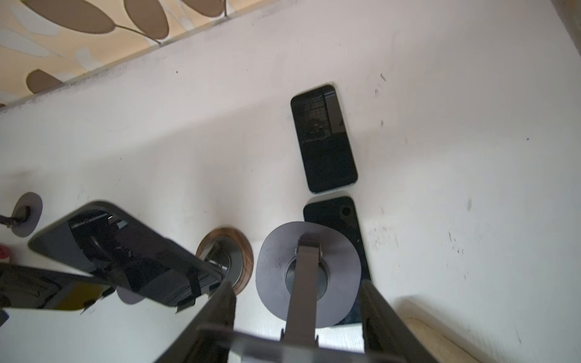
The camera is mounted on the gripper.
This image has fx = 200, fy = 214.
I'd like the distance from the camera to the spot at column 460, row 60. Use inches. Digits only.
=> 11.1
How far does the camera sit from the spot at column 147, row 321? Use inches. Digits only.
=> 12.2
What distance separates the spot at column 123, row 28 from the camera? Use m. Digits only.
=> 0.401
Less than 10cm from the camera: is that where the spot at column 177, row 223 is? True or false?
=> False.
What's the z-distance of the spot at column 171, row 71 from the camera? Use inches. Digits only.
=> 15.5
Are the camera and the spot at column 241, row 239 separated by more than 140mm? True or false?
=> True.
